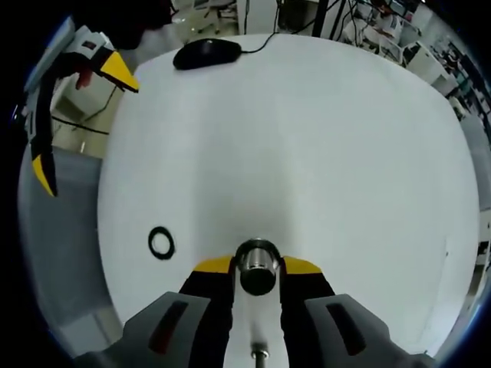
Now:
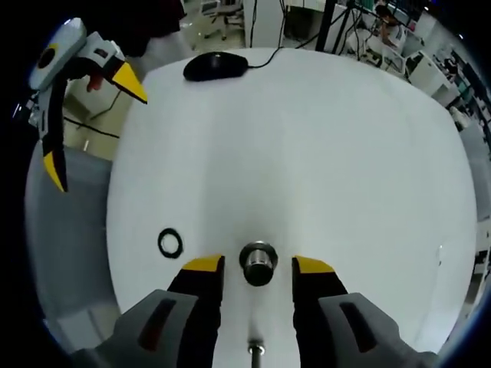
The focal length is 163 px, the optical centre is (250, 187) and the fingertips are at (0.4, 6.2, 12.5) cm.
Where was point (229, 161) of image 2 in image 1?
[223, 151]
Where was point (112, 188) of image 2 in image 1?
[103, 187]
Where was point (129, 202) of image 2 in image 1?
[120, 200]
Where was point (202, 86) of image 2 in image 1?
[195, 73]
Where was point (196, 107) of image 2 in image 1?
[187, 95]
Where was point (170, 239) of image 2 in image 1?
[161, 238]
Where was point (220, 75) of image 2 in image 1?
[213, 61]
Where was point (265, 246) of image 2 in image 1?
[265, 244]
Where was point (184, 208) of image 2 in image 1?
[175, 204]
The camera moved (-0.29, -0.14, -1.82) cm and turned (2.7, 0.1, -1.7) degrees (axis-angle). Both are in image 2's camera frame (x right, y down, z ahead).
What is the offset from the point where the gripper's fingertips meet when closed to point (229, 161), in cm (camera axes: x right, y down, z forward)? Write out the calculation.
Same point in image 1: (223, 151)
Lens distortion: small
Without the rotation = (223, 151) rotated by (-2.7, -0.1, 1.7) degrees = (224, 158)
Parallax in x = 224 − 229 = -5 px, too small to triangulate
Depth by eye ≈ 18.1 cm
Right of the camera = (x − centre x) × depth / focal length = (229 − 250) × 18.1 / 163 = -2.3 cm
Down from the camera = (y − centre y) × depth / focal length = (161 − 187) × 18.1 / 163 = -2.9 cm
Offset = (right, down, depth) − fingertips = (-2.3, -2.9, 18.1) − (0.4, 6.2, 12.5) = (-2.7, -9.1, 5.6) cm
Between the fingers? no
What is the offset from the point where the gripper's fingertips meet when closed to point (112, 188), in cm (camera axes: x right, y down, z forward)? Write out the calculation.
Same point in image 1: (103, 187)
Lens distortion: too large to triangulate
Depth by eye ≈ 18.1 cm
Right of the camera ≈ -21.0 cm
Down from the camera ≈ 0.2 cm
Offset = (right, down, depth) − fingertips = (-21.0, 0.2, 18.1) − (0.4, 6.2, 12.5) = (-21.4, -6.0, 5.6) cm
Between the fingers? no
